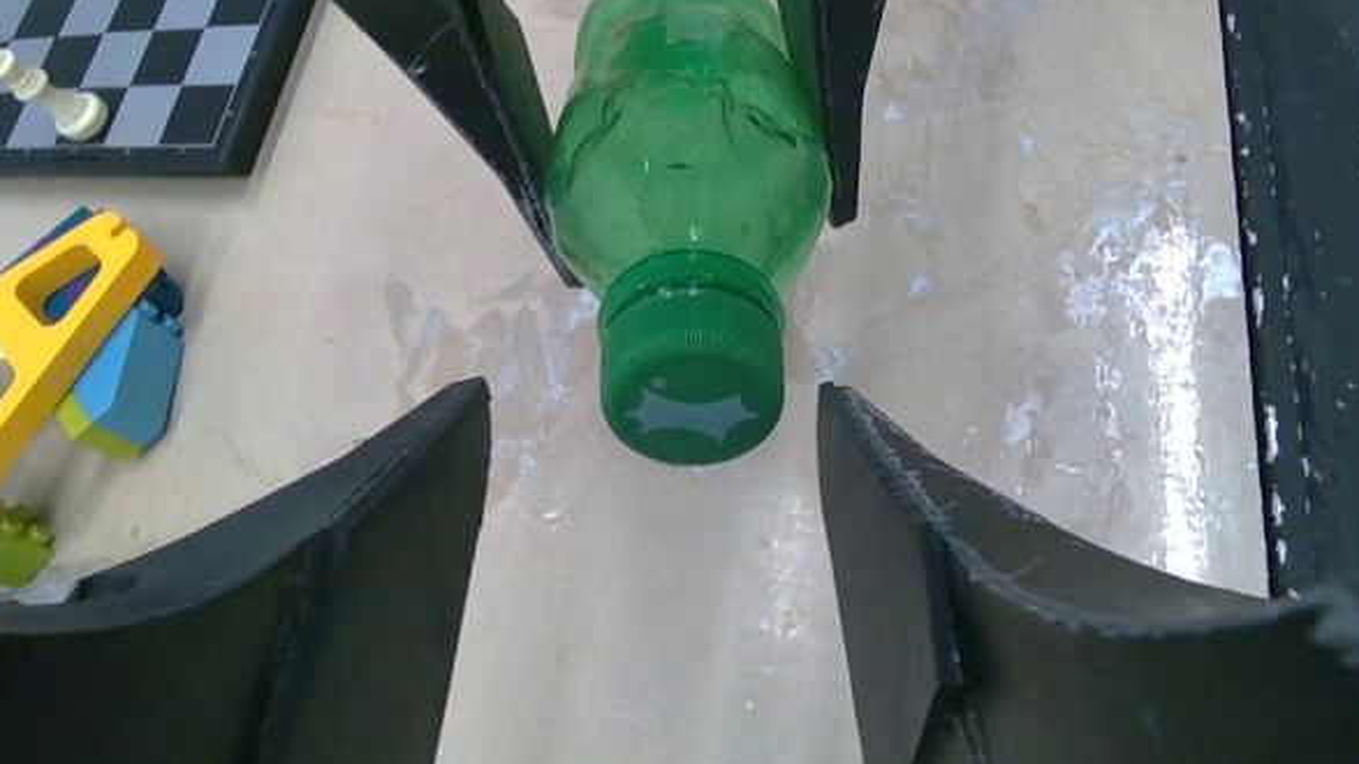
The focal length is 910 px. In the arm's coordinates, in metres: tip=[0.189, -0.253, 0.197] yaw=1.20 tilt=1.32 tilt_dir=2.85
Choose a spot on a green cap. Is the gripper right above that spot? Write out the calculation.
Green cap: pixel (691, 371)
Spot straight below the gripper: (650, 411)
Gap right in the image ≈ 0.011 m
Gap up in the image ≈ 0.001 m
Image right, in the arm's axes = (cos(yaw), sin(yaw)) = (cos(1.20), sin(1.20)) = (0.362, 0.932)
Image up, in the arm's axes = (-sin(yaw), cos(yaw)) = (-0.932, 0.362)
Move = gap right × image right + gap up × image up = 0.011 × (0.362, 0.932) + 0.001 × (-0.932, 0.362) = (0.003, 0.011) m
Goal = tip + move = (0.189, -0.253) + (0.003, 0.011) = (0.192, -0.242) m
Length of the move = √(0.003² + 0.011²) = 0.011 m
Lined up (within 0.02 m)? 0.011 < 0.02, so yes
